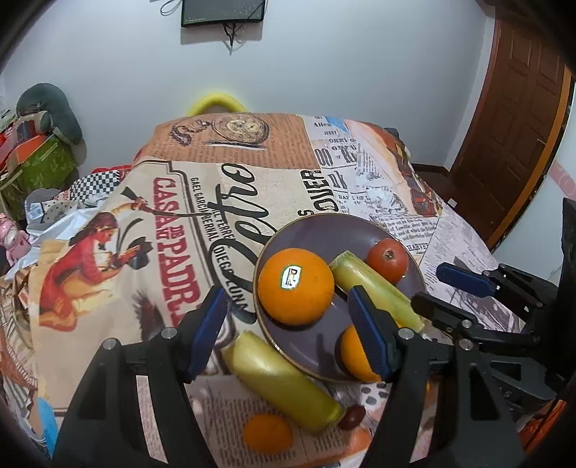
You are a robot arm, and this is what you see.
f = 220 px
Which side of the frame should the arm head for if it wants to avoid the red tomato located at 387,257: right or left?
Left
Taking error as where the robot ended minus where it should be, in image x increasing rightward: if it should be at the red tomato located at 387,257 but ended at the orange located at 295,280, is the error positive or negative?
Negative
